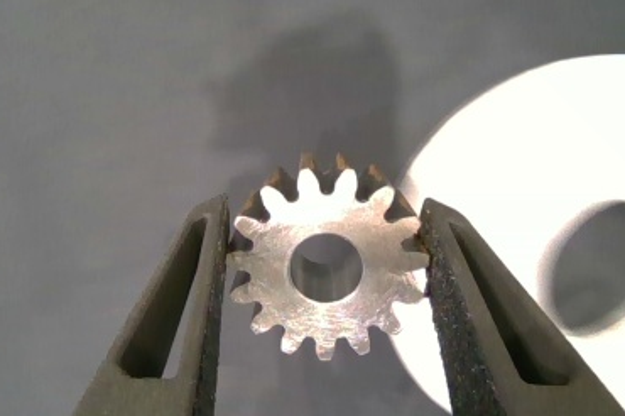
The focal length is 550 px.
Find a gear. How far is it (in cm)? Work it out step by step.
Location: (328, 298)
Endpoints: (252, 328), (399, 196)
Size in pixels = √((399 - 252)² + (328 - 196)²) = 198 px
Actual size ≈ 4.3 cm
Distance from the camera = focal length · actual size / size in pixels = 550 · 4.3 / 198 = 11.9 cm
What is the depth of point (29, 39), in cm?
17.1
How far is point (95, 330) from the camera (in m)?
0.20
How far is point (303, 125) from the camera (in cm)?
17.6
